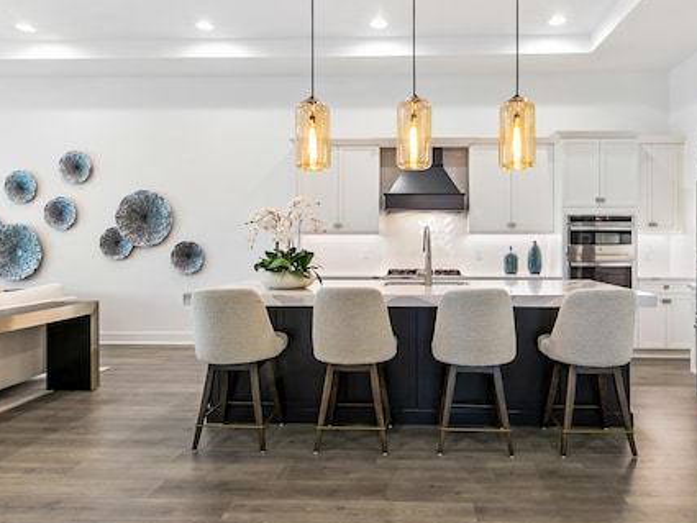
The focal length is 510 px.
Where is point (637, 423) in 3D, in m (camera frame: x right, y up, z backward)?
(2.01, -1.13, -3.38)

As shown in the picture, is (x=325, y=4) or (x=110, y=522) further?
(x=325, y=4)

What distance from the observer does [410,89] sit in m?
5.82

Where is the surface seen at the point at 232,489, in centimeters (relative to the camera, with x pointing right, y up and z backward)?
(-57, -115, -271)

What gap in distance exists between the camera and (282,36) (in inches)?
216

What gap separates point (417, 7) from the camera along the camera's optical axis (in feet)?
14.9

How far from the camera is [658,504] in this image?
232cm

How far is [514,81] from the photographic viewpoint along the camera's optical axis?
570cm

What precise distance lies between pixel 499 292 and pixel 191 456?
204 centimetres

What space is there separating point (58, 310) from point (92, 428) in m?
1.21

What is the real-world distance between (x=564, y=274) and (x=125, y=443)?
4281mm

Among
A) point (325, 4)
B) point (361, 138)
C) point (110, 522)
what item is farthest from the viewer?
point (361, 138)

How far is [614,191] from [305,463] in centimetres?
429

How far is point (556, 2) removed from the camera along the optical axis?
437cm

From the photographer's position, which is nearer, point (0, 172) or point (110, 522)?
point (110, 522)

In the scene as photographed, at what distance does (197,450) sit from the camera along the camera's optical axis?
10.7 ft

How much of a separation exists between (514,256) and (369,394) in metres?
2.96

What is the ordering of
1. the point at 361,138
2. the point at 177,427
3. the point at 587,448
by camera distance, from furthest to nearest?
the point at 361,138 → the point at 177,427 → the point at 587,448

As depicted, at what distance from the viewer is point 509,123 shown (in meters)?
3.08

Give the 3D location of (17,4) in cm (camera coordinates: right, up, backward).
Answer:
(-304, 240, -501)

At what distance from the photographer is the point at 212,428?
3.60m

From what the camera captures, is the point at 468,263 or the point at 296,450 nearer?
the point at 296,450

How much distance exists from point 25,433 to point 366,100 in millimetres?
4507
